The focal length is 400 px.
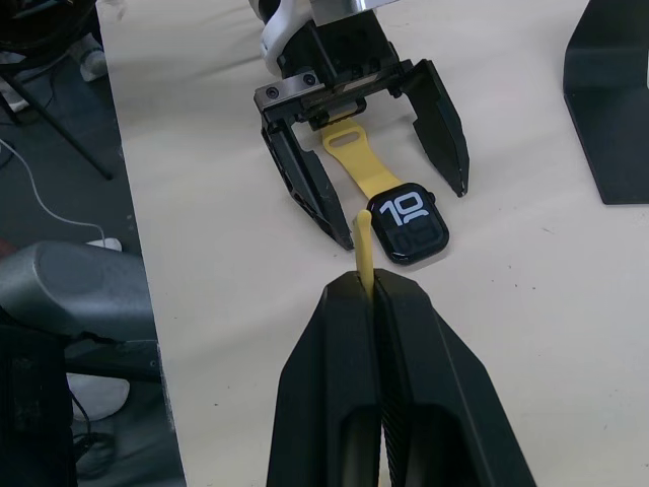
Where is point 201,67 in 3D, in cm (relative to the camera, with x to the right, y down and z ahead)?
(-9.3, -13.1, 30.0)

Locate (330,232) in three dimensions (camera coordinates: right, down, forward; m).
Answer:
(0.003, -0.004, 0.201)

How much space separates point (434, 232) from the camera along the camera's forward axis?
0.650 feet

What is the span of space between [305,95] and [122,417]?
2.932 feet

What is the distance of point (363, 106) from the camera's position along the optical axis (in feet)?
0.75

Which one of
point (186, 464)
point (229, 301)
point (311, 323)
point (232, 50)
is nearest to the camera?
point (311, 323)

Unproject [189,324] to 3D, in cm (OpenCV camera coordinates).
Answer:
(-6.6, 4.0, 19.4)

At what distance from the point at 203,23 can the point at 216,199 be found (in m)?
0.19

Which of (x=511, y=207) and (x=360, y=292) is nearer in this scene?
(x=360, y=292)

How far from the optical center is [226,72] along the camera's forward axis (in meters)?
0.29

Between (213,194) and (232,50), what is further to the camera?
(232,50)

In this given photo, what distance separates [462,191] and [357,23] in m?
0.10

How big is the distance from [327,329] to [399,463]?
0.084 ft

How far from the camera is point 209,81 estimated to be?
290 mm

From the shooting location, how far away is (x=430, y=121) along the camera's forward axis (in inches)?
8.70

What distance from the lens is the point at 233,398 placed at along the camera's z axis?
175 mm

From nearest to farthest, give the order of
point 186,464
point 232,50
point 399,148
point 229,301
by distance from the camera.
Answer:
point 186,464, point 229,301, point 399,148, point 232,50

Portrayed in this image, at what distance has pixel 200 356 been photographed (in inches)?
7.31

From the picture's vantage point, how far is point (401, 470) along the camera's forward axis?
6.6 cm

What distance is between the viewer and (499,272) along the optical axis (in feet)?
0.64

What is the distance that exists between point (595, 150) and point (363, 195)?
0.450ft

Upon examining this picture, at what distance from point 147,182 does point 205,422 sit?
0.480 ft
